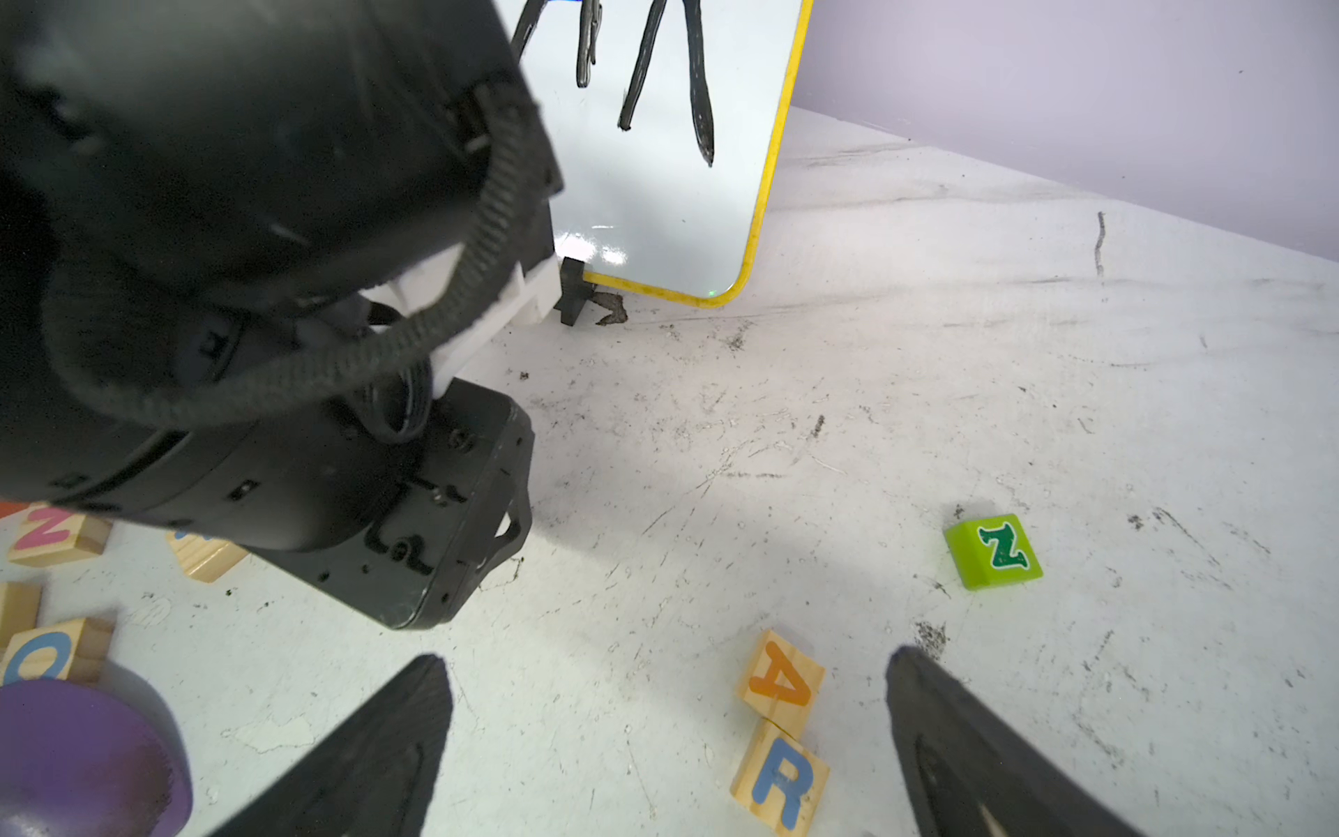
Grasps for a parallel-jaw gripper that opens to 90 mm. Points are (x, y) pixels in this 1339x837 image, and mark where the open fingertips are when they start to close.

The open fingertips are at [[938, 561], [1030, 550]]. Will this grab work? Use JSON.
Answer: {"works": true}

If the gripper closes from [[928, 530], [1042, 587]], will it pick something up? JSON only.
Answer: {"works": true}

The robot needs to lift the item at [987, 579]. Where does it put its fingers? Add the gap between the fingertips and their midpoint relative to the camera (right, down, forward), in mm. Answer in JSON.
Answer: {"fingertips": [[903, 529], [1068, 584]], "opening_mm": 81, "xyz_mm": [167, 71, 242]}

